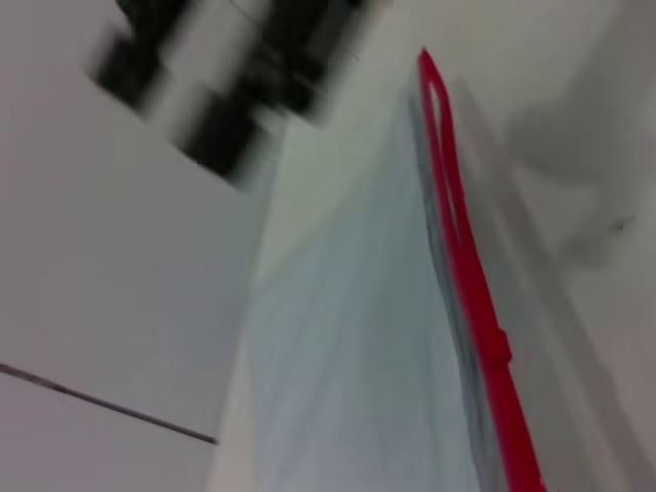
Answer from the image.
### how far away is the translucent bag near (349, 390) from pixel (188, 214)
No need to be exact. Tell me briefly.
~20 centimeters

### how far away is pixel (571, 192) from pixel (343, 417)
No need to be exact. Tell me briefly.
~16 centimeters

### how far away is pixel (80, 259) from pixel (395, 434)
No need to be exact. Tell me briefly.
~23 centimeters

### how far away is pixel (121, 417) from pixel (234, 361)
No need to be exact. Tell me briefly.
~9 centimeters

